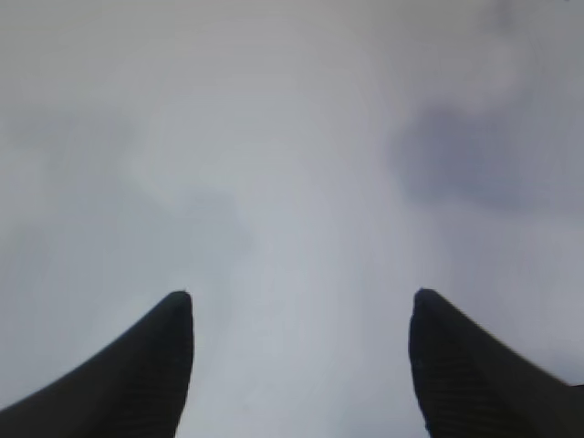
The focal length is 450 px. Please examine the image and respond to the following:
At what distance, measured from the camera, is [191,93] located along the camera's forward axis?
0.348 meters

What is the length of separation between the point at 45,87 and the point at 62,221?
112mm

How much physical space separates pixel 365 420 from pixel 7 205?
315mm

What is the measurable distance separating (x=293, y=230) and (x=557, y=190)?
7.00 inches

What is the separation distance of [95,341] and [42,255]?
0.262 feet

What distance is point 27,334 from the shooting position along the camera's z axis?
13.60 inches

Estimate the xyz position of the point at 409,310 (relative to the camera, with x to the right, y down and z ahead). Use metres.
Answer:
(0.079, 0.072, 0.304)

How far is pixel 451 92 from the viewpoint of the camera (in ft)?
1.036

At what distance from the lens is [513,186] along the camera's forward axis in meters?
0.302

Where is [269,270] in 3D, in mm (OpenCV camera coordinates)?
(-17, 48, 322)

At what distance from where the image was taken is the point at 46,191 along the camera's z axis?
357 millimetres

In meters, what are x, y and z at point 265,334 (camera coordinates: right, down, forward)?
(-0.019, 0.092, 0.317)

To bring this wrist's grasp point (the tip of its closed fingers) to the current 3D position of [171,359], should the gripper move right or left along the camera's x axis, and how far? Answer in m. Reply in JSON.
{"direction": "left", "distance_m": 0.029}

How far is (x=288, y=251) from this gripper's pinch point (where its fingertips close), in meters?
0.201

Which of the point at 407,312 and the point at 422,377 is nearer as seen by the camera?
the point at 422,377

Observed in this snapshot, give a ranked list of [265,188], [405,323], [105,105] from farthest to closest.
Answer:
[105,105] → [265,188] → [405,323]

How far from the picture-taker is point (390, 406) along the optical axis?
11.78 inches

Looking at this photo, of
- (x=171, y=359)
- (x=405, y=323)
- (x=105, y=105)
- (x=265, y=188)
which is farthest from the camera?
(x=105, y=105)

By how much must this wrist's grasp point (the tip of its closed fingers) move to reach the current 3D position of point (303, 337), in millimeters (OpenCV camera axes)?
(5, 61, 193)

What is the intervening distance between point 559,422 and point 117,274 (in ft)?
1.070

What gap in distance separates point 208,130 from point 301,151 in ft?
0.243

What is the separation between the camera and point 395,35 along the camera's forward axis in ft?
1.074

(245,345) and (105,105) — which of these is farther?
(105,105)

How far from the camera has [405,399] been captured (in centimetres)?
29.8

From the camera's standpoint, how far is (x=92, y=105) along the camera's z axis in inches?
14.16

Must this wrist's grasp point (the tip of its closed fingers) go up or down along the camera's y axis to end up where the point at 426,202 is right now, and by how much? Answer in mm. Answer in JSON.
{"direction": "up", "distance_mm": 33}
